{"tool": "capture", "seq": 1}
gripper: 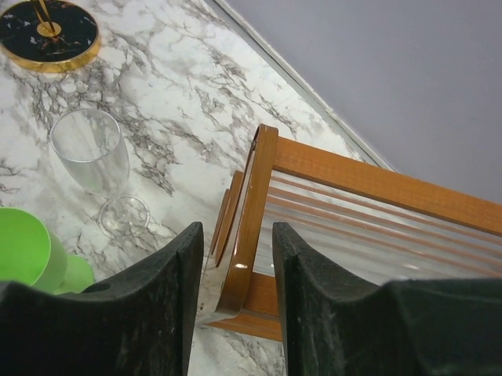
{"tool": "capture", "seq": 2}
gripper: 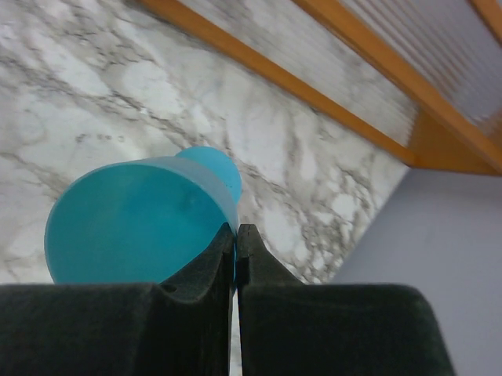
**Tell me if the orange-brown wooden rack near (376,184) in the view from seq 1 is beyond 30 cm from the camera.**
No

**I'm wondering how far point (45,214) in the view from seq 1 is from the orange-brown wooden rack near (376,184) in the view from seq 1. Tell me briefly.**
Roughly 42.6 cm in a straight line.

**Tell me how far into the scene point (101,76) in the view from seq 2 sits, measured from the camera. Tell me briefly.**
Depth: 29.4 cm.

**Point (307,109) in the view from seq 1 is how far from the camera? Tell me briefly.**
About 60.3 cm.

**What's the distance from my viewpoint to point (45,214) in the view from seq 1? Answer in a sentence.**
It's 41.7 cm away.

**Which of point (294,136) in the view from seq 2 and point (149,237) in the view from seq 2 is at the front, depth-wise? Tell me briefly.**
Going with point (149,237) in the view from seq 2.

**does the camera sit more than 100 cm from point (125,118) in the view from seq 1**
No

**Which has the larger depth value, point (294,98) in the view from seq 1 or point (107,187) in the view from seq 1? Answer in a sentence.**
Point (294,98) in the view from seq 1 is more distant.

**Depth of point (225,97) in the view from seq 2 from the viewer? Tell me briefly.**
36.1 cm.

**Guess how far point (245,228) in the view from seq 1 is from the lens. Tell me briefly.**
About 14.8 cm.

